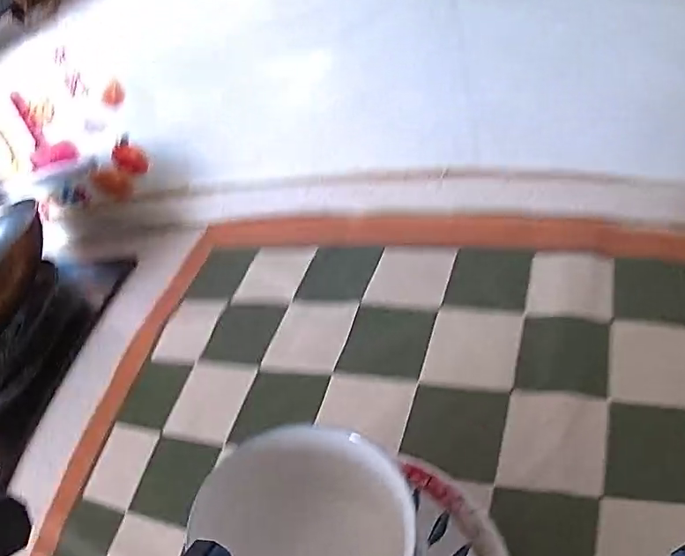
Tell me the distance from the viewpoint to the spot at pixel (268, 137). 0.600 m
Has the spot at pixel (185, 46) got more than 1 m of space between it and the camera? no
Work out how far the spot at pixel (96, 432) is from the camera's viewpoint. 0.499 m
